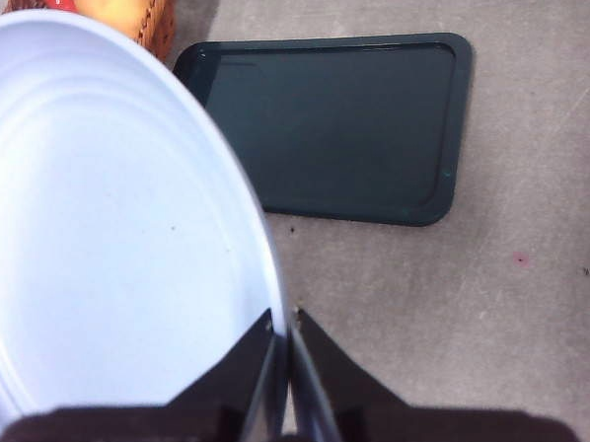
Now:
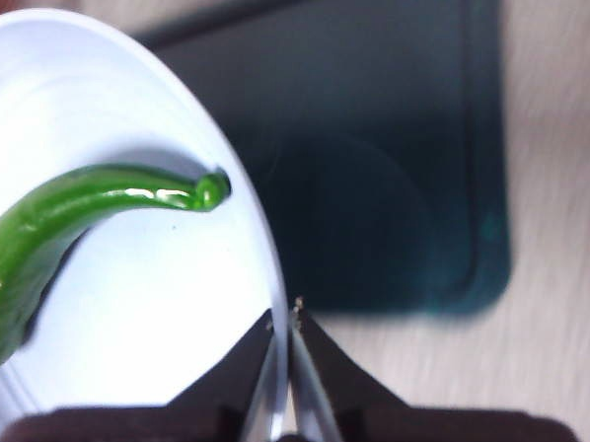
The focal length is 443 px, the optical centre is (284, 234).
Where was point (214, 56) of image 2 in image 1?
[299, 67]
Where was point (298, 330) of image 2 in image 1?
on the gripper
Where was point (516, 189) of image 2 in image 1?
[458, 166]
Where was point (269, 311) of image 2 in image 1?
on the gripper
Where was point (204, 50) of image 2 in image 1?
[293, 63]
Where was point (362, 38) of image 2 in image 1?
[392, 77]
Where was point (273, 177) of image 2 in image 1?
[319, 137]
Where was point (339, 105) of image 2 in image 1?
[371, 106]
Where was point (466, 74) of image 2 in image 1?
[444, 105]
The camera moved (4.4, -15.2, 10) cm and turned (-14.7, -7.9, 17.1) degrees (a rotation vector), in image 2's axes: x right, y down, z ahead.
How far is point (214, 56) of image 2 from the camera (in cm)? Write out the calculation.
In image 1: (299, 67)
Lens distortion: small
Without the rotation = (299, 67) rotated by (14.7, 7.9, -17.1) degrees = (290, -87)
Parallax in y = -87 - 56 = -143 px
Pixels from centre = -87 - 234 = -321 px
Depth = (focal length * move down - pixels from centre * move ahead) / parallax = (443 * (-15.2) - (-321) * 10) / (-143) = (-6733.6 - (-3210)) / (-143) = -3523.6 / (-143) = 24.6 cm
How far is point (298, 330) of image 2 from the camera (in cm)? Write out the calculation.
In image 1: it moves with the camera, so can't triangulate
Depth ~ 11.3 cm
